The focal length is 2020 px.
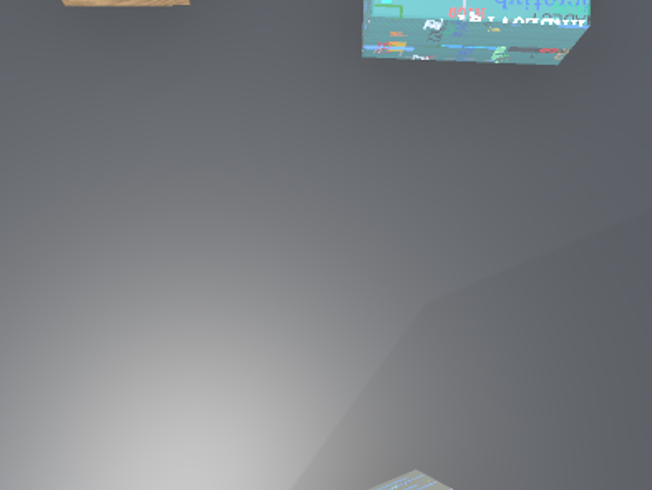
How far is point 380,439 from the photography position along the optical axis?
29.83 inches

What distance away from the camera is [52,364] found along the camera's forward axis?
2.484 ft

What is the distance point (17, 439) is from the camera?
0.755m

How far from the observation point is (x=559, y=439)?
759mm

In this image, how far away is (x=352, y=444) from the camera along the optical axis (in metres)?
0.757

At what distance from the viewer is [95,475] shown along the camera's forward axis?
2.475 ft

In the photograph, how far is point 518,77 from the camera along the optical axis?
769 millimetres

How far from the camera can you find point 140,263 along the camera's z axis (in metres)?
0.761

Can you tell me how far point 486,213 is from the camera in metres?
0.765
